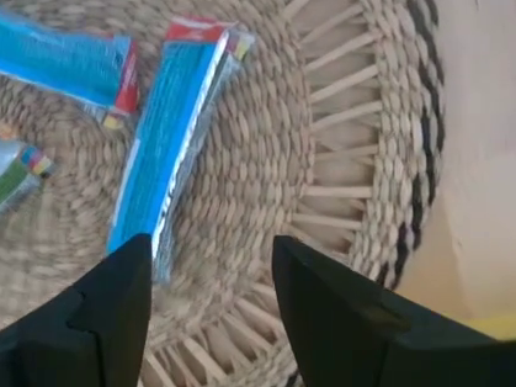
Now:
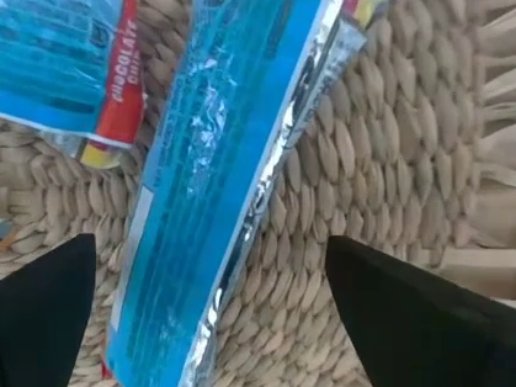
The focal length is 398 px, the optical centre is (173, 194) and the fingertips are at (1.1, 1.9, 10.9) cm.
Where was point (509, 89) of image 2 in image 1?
[323, 97]
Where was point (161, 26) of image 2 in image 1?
[148, 59]
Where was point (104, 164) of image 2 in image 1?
[115, 126]
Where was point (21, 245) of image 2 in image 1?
[60, 182]
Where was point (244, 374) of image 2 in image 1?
[192, 273]
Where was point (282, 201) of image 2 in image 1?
[211, 156]
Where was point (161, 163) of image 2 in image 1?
[144, 125]
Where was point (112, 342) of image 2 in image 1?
[113, 232]
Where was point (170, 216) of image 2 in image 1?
[146, 159]
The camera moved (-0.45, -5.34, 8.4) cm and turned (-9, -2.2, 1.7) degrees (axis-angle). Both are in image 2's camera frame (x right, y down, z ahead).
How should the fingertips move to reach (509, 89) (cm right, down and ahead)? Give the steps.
In image 1: (323, 97)
Lens distortion: small
With the camera's turn undone = (323, 97) rotated by (9, 2.2, -1.7) degrees = (345, 20)
Parallax in x = 345 - 509 = -164 px
Pixels from centre = 345 - 173 = 172 px
Depth = (focal length · move right - pixels from centre · move ahead) / parallax = (398 · (-0.45) - 172 · 8.4) / (-164) = (-179.1 - 1444.8) / (-164) = -1623.9 / (-164) = 9.9 cm
Right of the camera ≈ 8.5 cm
Down from the camera ≈ -2.7 cm
Offset = (right, down, depth) - fingertips = (8.5, -2.7, 9.9) - (1.1, 1.9, 10.9) = (7.4, -4.6, -1.0) cm
Would closing now pinch that exact spot? no
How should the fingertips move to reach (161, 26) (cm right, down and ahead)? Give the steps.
In image 1: (148, 59)
Lens distortion: small
With the camera's turn undone = (148, 59) rotated by (9, 2.2, -1.7) degrees = (157, -14)
Parallax in y = -14 - 26 = -40 px
Pixels from centre = -14 - 194 = -208 px
Depth = (focal length · move down - pixels from centre · move ahead) / parallax = (398 · (-5.34) - (-208) · 8.4) / (-40) = (-2125.32 - (-1747.2)) / (-40) = -378.12 / (-40) = 9.5 cm
Right of the camera = (x - centre x) · depth / focal length = (161 - 173) · 9.5 / 398 = -0.3 cm
Down from the camera = (y - centre y) · depth / focal length = (26 - 194) · 9.5 / 398 = -4.0 cm
Offset = (right, down, depth) - fingertips = (-0.3, -4.0, 9.5) - (1.1, 1.9, 10.9) = (-1.4, -5.9, -1.4) cm
Would closing now pinch that exact spot? no
